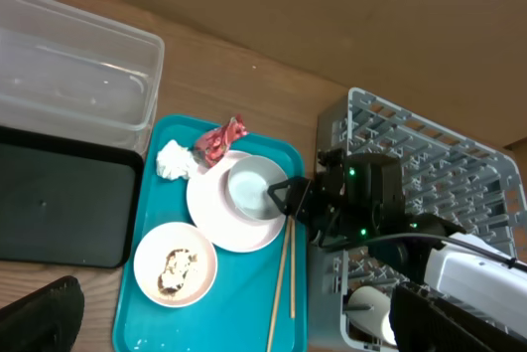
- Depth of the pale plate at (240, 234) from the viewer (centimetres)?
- 56 centimetres
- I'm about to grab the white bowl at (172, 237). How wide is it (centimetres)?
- 12 centimetres
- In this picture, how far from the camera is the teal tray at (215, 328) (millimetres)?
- 493 millimetres
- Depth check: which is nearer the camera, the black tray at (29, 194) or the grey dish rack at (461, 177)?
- the black tray
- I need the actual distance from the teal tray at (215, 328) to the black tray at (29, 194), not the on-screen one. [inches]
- 13 inches
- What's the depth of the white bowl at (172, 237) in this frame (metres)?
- 0.49 metres
